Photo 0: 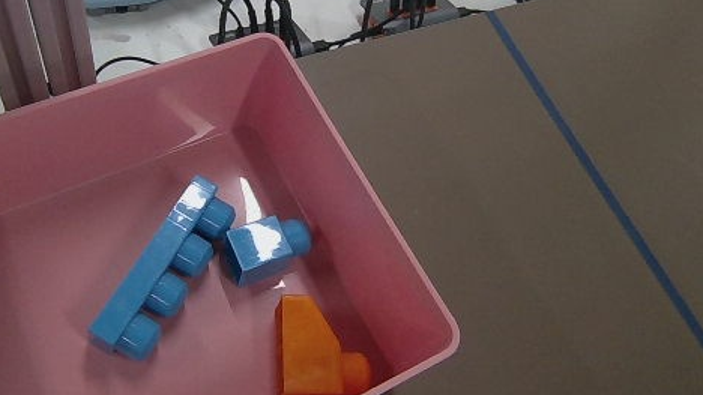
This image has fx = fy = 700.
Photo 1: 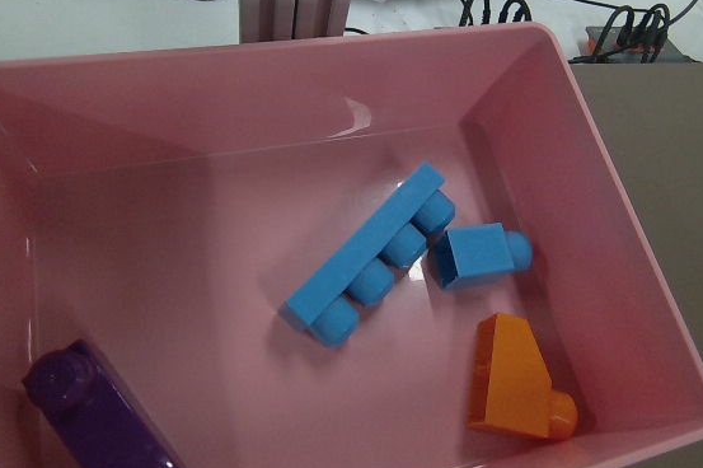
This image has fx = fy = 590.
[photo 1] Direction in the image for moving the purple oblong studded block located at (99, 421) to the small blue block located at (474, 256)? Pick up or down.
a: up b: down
a
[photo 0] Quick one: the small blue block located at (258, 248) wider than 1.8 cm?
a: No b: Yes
b
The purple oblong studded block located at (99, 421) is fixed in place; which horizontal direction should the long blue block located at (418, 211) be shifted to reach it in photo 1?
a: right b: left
b
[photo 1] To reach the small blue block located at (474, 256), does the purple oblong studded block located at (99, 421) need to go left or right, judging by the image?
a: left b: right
b
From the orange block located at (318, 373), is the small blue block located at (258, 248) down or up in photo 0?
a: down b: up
b
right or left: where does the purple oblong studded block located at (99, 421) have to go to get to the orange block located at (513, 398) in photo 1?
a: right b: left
a
